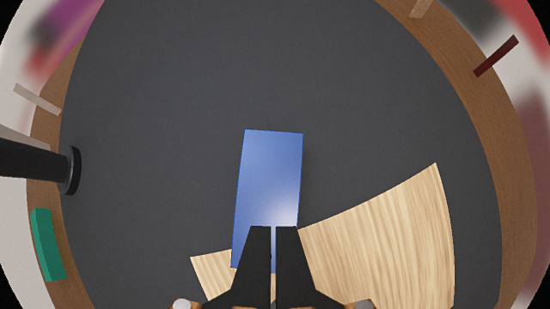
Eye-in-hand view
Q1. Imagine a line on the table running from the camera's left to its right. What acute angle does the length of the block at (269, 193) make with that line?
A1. 85 deg

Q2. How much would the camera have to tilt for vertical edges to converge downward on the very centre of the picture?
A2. 13 deg

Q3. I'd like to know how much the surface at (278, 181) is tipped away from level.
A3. 0 deg

